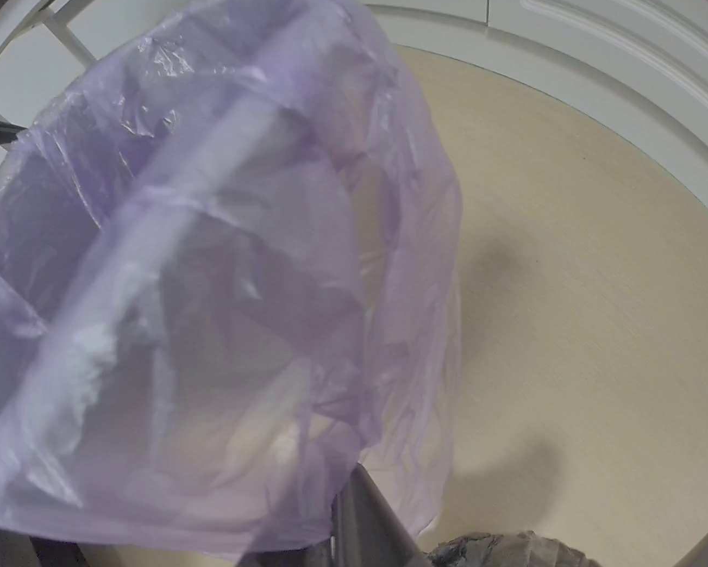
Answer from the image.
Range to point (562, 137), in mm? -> 322 mm
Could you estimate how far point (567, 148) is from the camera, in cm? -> 31.3 cm
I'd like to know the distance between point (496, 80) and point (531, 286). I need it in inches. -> 14.5 in
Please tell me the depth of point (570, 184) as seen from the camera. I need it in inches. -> 11.5 in
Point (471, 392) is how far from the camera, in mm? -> 226 mm
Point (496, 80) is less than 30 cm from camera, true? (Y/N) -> N
